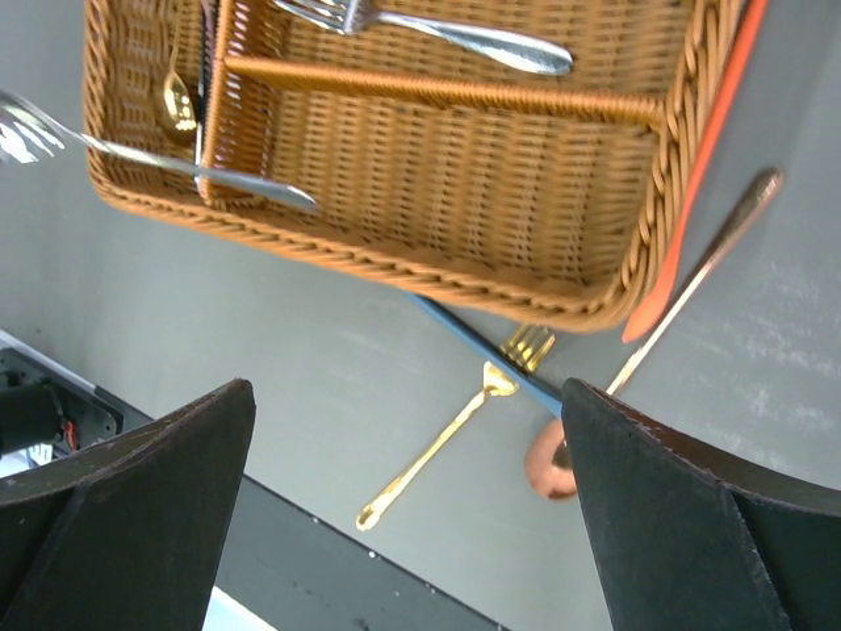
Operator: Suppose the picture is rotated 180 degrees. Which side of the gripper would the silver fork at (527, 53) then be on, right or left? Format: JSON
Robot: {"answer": "left"}
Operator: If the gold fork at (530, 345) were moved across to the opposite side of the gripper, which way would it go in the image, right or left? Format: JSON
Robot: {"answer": "left"}
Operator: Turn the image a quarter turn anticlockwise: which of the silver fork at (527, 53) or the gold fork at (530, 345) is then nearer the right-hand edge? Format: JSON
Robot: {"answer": "the gold fork"}
